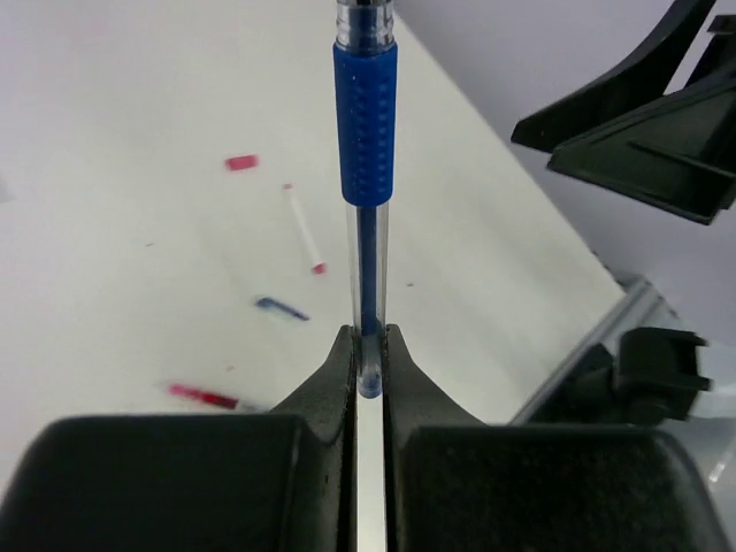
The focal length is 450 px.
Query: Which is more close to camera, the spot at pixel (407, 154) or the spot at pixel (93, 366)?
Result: The spot at pixel (93, 366).
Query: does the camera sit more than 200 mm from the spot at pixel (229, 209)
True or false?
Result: True.
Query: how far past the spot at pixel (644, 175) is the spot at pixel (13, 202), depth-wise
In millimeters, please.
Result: Around 168 mm.
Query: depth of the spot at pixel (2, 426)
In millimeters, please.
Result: Around 310 mm.
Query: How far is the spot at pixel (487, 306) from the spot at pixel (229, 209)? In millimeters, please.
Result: Around 321 mm.
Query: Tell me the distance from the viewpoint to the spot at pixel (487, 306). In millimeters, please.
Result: Around 557 mm.
